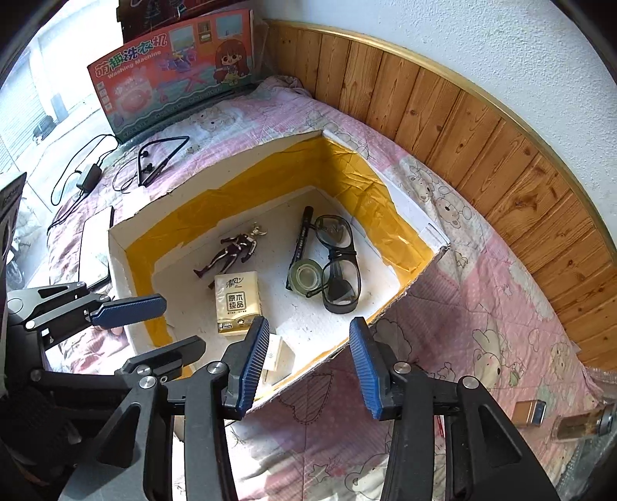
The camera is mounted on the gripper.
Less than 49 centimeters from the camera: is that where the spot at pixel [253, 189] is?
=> Yes.
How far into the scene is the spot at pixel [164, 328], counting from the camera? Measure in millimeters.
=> 229
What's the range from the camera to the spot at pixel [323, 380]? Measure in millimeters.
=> 255
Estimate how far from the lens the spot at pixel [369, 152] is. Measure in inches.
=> 17
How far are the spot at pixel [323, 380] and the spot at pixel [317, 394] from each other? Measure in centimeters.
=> 2
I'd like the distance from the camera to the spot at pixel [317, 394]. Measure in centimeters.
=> 25
